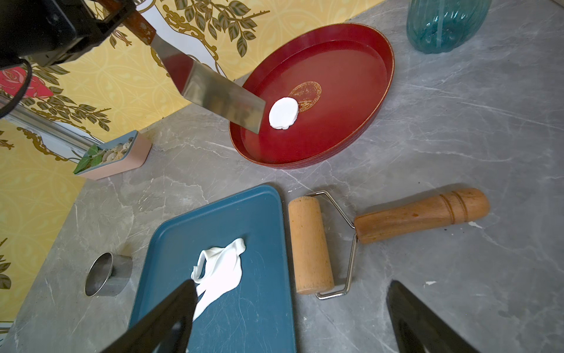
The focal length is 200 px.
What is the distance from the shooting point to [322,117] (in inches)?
12.93

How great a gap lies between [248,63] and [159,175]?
1.144 feet

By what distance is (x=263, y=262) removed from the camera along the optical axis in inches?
10.27

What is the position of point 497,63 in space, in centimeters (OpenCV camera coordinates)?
(26.1, -13.3, 24.6)

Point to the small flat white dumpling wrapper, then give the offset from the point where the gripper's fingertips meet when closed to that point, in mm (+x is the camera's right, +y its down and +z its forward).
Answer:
[283,113], offset (-8, -160, 269)

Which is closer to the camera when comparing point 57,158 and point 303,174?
point 303,174

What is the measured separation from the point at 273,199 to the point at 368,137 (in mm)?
160

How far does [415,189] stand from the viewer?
226 millimetres

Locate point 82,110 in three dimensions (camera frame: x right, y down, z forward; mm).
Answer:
(-636, -193, 612)

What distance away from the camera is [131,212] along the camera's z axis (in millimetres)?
458

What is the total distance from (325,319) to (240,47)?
54.8cm

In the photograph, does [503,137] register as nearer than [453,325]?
No

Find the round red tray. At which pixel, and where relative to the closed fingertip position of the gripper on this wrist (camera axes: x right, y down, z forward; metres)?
(350, 54), offset (0.115, -0.260, 0.269)

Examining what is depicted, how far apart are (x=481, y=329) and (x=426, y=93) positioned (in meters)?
0.25

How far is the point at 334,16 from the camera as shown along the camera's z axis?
1.472ft

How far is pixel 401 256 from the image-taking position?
0.671ft

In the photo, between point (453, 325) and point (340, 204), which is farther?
point (340, 204)

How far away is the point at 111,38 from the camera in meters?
0.46

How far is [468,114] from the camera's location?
23.6 centimetres

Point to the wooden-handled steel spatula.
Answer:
(220, 98)
